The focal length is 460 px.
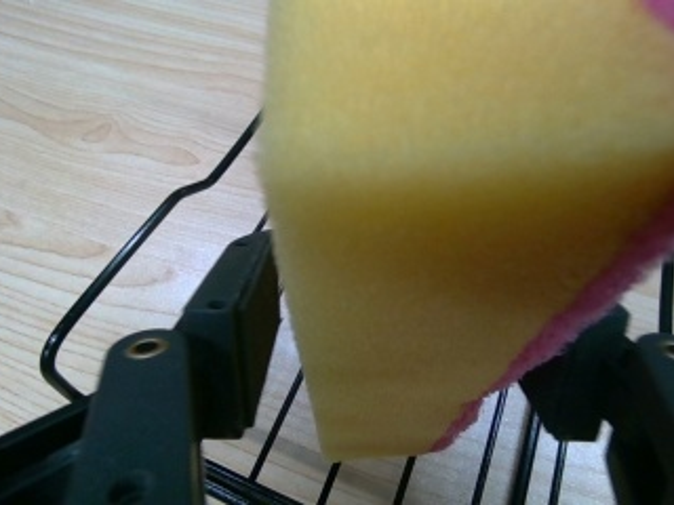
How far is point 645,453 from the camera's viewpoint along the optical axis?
0.063 metres

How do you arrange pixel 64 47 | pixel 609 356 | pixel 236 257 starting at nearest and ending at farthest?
pixel 609 356, pixel 236 257, pixel 64 47

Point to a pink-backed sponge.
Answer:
(470, 211)

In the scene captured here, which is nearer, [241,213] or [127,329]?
[127,329]

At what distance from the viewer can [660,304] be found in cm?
17.1

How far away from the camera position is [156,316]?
0.176 m

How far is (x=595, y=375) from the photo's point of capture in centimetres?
7.6

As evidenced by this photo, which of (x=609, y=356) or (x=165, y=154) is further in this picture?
(x=165, y=154)

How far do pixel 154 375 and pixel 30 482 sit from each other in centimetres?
2.0

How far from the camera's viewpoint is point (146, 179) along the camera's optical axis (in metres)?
0.214

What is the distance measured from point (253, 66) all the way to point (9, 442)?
0.232 m

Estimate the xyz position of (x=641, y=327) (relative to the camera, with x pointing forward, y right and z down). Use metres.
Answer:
(0.167, 0.113, 0.028)

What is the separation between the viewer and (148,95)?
0.246 m

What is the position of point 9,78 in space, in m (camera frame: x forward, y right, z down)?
(0.258, -0.183, -0.097)

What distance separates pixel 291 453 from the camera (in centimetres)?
14.8

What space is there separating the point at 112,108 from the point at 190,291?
0.124 m

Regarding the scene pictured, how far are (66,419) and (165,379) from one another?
1.9 cm

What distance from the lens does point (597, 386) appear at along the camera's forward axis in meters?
0.076
